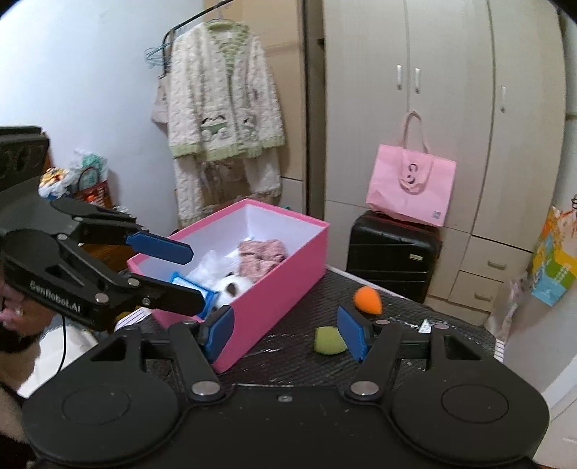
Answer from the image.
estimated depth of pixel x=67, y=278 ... 10.7 centimeters
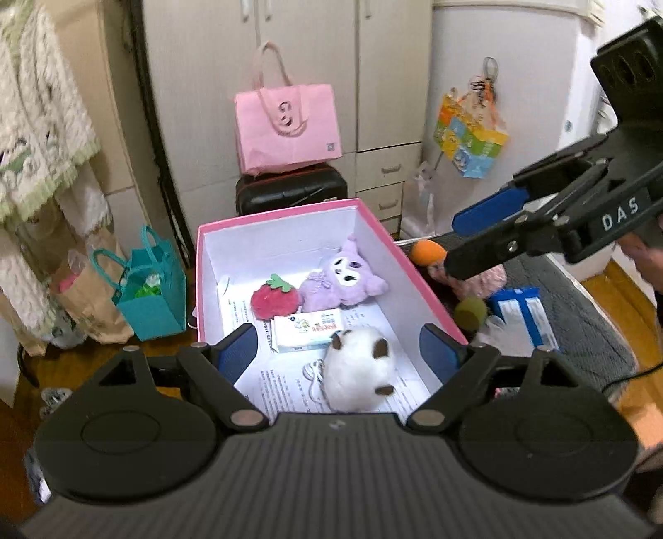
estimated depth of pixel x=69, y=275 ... 75.6 centimeters
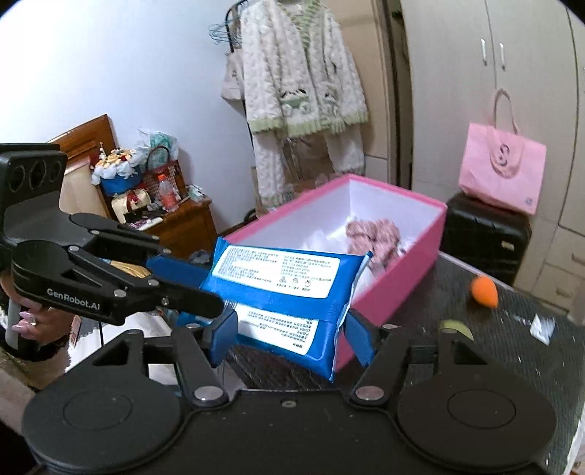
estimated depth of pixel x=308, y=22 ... 83.0 centimeters
